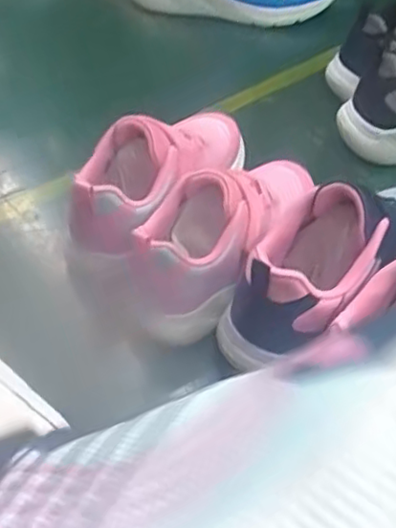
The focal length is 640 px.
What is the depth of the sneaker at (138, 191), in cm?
50.4
